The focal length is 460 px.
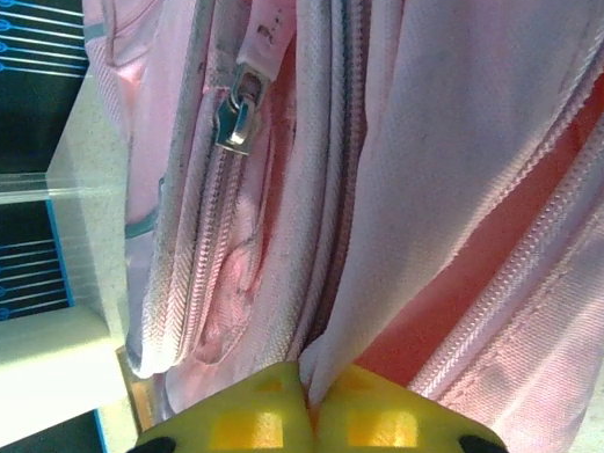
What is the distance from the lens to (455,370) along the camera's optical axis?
0.438ft

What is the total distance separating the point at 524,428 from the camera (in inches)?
6.24

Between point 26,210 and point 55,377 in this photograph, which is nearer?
point 55,377

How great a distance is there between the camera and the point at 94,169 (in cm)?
56.9

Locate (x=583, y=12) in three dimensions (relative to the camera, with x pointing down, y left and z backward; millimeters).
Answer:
(-58, -76, -119)

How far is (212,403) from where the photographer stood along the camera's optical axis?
0.073 meters

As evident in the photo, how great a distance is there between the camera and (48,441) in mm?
725

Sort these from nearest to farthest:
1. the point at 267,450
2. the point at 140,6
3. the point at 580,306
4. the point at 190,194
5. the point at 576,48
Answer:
the point at 267,450, the point at 576,48, the point at 580,306, the point at 190,194, the point at 140,6

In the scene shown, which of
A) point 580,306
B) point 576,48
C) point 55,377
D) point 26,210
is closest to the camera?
point 576,48

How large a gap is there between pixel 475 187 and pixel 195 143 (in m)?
0.103

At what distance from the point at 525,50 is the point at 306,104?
0.208ft

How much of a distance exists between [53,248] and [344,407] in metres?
0.851

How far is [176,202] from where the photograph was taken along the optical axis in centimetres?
17.3

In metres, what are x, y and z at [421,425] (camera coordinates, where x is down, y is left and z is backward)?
(0.029, -0.018, -0.067)

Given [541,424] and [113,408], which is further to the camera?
[113,408]

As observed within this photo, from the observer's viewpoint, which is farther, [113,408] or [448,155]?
[113,408]

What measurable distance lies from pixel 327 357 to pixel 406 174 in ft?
0.171

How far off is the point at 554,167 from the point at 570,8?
0.146 ft

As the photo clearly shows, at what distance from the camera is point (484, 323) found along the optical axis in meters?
0.130

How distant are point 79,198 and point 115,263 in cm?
14.6

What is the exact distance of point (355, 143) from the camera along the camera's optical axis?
0.134 m

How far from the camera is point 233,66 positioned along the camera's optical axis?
0.174 metres

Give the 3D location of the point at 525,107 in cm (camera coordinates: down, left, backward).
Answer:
(-3.3, -6.2, -12.3)
